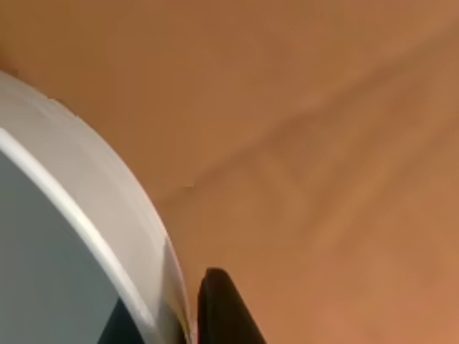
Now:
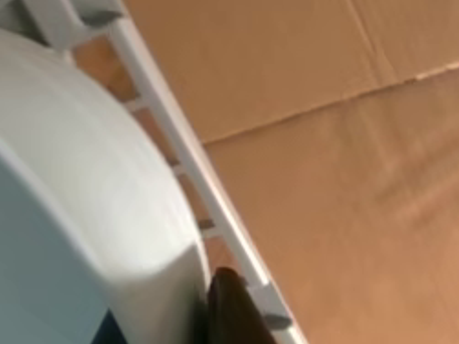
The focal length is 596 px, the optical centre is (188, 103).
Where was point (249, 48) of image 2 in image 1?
[162, 117]
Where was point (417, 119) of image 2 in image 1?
[305, 155]
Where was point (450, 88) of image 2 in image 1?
[321, 123]
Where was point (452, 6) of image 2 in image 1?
[297, 55]
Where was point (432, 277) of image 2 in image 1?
[370, 297]
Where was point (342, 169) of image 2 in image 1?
[264, 208]
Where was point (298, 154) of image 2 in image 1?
[227, 200]
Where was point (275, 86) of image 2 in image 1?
[190, 145]
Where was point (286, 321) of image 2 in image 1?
out of view
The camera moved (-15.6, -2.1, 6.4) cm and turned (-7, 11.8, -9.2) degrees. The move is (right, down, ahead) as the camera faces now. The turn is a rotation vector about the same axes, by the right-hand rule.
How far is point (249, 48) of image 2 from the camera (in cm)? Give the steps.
Match in image 1: (162, 117)
Lens distortion: small
With the camera's turn undone = (162, 117) rotated by (7, -11.8, 9.2) degrees = (40, 29)
Shift in x = 40 − 249 = -209 px
Pixels from centre = 40 − 188 = -148 px
Depth = (focal length × move right − pixels from centre × move ahead) ÷ shift = (596 × (-15.6) − (-148) × 6.4) ÷ (-209) = (-9297.6 − (-947.2)) ÷ (-209) = -8350.4 ÷ (-209) = 40.0 cm
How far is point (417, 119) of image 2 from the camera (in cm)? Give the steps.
Match in image 1: (305, 155)
Lens distortion: small
With the camera's turn undone = (305, 155) rotated by (7, -11.8, 9.2) degrees = (177, 90)
Shift in x = 177 − 417 = -240 px
Pixels from centre = 177 − 188 = -11 px
Depth = (focal length × move right − pixels from centre × move ahead) ÷ shift = (596 × (-15.6) − (-11) × 6.4) ÷ (-240) = (-9297.6 − (-70.4)) ÷ (-240) = -9227.2 ÷ (-240) = 38.4 cm
